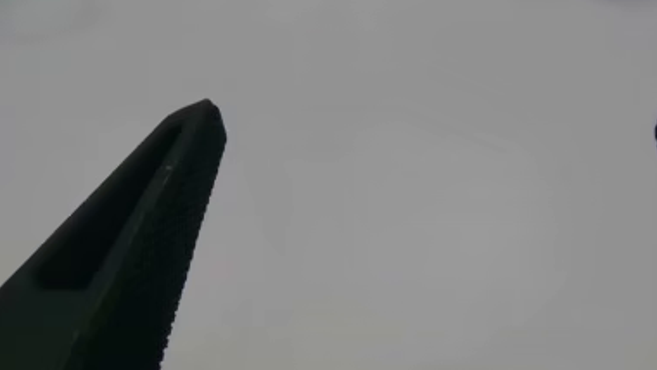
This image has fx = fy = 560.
* **the spot at pixel column 502, row 63 camera depth:** 0.365 m.
* **sensor-to-spot at pixel column 52, row 21 distance:** 0.410 m.
* **camera-to-spot at pixel column 0, row 139 distance:** 0.330 m.
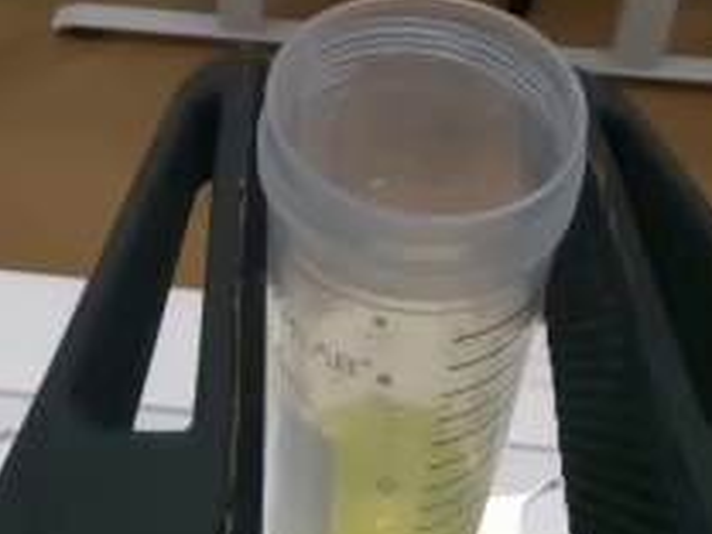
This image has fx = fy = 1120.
* **the spot at pixel column 672, row 104 camera depth:** 1.649 m.
* **sensor-to-spot at pixel column 104, row 5 distance:** 1.766 m.
* **camera-to-spot at pixel column 22, row 104 distance:** 1.569 m.
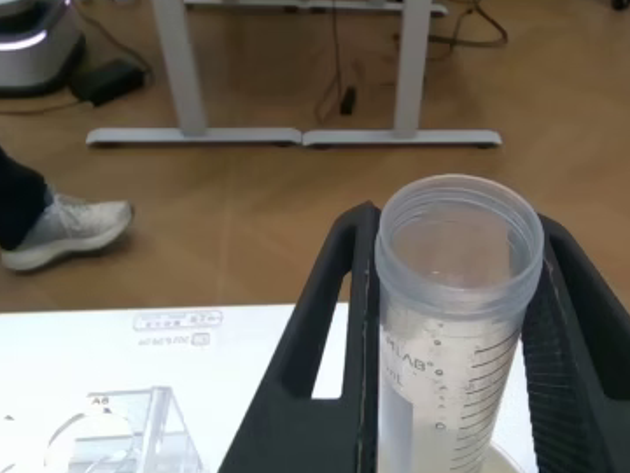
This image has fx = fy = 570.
* **the spot at pixel column 282, row 20 camera depth:** 2.300 m.
* **sensor-to-spot at pixel column 133, row 30 distance:** 2.247 m.
* **camera-to-spot at pixel column 406, row 162 distance:** 1.624 m.
